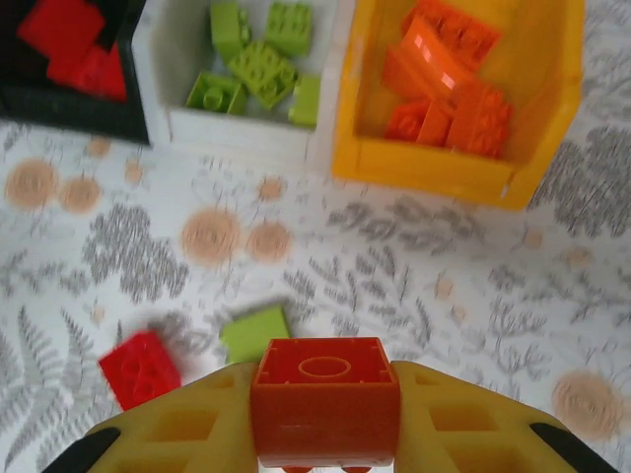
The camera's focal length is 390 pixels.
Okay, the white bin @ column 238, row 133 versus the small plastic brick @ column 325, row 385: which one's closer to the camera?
The small plastic brick is nearer.
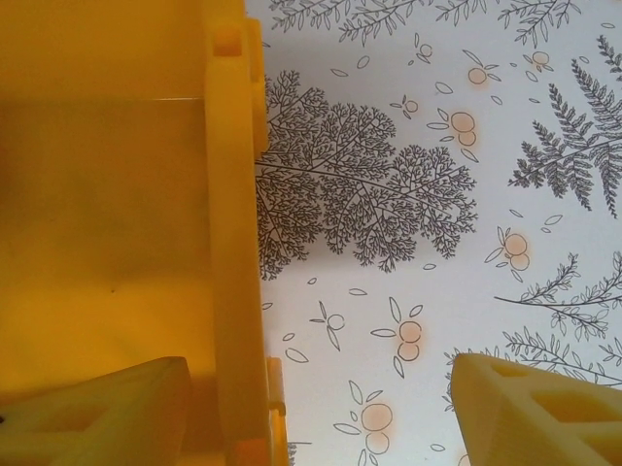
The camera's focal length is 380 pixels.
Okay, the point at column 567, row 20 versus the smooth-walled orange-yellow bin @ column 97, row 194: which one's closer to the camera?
The smooth-walled orange-yellow bin @ column 97, row 194 is nearer.
